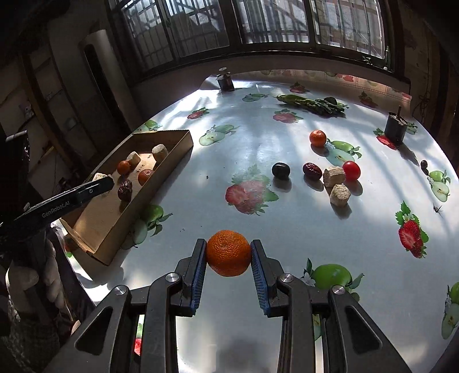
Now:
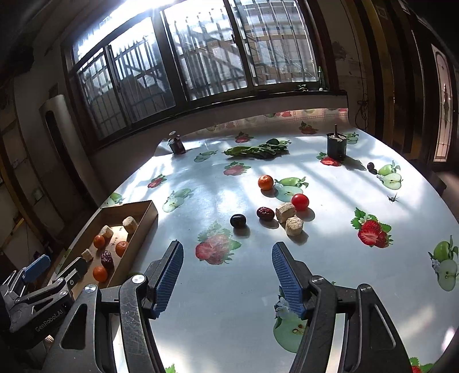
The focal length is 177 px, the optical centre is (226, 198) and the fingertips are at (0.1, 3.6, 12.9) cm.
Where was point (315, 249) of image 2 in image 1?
[355, 229]
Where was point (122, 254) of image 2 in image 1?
[144, 182]
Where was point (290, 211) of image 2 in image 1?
[340, 177]
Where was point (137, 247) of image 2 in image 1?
[163, 178]
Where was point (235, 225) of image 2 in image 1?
[276, 175]
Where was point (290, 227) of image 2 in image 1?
[336, 195]
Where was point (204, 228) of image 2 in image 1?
[241, 170]
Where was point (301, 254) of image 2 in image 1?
[340, 229]
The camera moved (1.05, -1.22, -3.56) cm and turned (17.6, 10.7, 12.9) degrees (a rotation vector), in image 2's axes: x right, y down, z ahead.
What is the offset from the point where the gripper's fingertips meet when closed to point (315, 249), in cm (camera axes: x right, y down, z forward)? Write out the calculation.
In image 1: (355, 229)
Lens distortion: too large to triangulate
Estimated depth ≈ 22.6 cm
Right of the camera ≈ 13.0 cm
Down from the camera ≈ 7.5 cm
From the fingertips = (right, down, depth) − fingertips = (13.0, 7.5, 22.6) − (0.1, 3.6, 12.9) = (12.9, 3.9, 9.7) cm
Between the fingers? no
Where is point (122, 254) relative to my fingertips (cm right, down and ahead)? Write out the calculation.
In image 1: (144, 182)
Lens distortion: too large to triangulate
Estimated depth ≈ 28.0 cm
Right of the camera ≈ -19.7 cm
Down from the camera ≈ 10.7 cm
From the fingertips = (right, down, depth) − fingertips = (-19.7, 10.7, 28.0) − (0.1, 3.6, 12.9) = (-19.8, 7.1, 15.1) cm
Between the fingers? no
